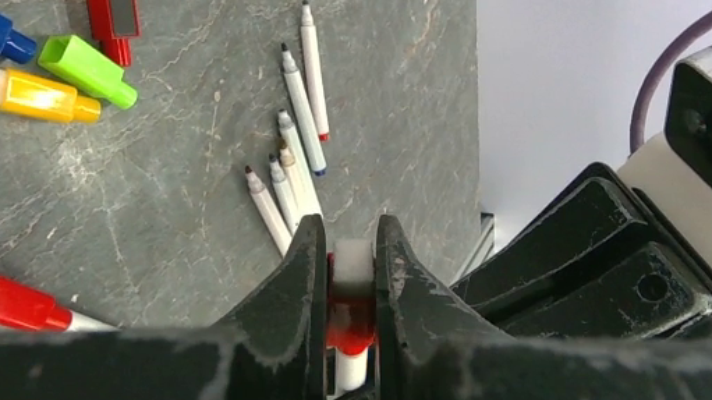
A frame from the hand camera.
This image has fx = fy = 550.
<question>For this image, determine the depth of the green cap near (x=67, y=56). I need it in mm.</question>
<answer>178 mm</answer>
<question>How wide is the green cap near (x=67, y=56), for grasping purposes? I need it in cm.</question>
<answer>1.4 cm</answer>
